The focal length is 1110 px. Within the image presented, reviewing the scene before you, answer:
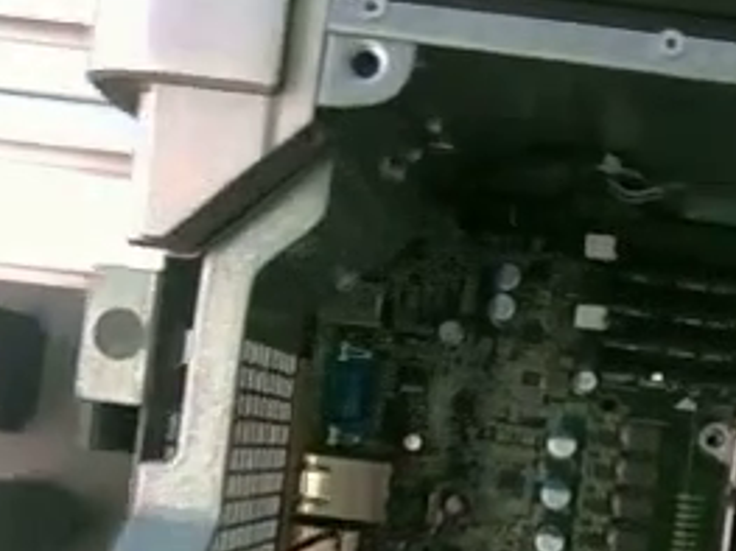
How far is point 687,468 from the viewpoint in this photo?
1.039ft

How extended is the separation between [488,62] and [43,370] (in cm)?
22.0

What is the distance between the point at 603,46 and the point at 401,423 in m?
0.172

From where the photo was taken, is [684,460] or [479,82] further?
[684,460]

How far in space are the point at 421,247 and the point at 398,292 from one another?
1.5 centimetres

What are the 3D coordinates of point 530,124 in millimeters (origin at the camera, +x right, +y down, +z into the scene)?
(37, -34, 253)

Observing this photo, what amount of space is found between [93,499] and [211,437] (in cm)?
17.1

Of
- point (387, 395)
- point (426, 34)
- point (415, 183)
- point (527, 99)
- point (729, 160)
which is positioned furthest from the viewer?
point (387, 395)

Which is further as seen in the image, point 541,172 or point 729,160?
point 541,172

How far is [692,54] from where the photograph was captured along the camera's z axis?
185 mm

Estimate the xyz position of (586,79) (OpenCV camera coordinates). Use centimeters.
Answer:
(3.9, -3.5, 19.9)

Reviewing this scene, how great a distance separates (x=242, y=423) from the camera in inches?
8.44

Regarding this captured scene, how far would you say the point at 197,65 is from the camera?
199 mm

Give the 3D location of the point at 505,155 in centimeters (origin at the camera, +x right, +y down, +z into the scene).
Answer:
(3.5, -3.0, 28.6)

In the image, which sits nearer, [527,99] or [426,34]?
[426,34]

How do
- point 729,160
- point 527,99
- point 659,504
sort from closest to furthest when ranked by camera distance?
point 527,99, point 729,160, point 659,504

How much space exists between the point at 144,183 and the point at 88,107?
196mm

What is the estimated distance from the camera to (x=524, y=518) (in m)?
0.324

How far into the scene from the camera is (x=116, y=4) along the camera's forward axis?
0.206 m

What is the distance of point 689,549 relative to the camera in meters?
0.313

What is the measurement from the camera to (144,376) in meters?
0.208

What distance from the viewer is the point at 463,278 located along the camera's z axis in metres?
0.340

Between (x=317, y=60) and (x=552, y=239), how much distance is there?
0.509ft
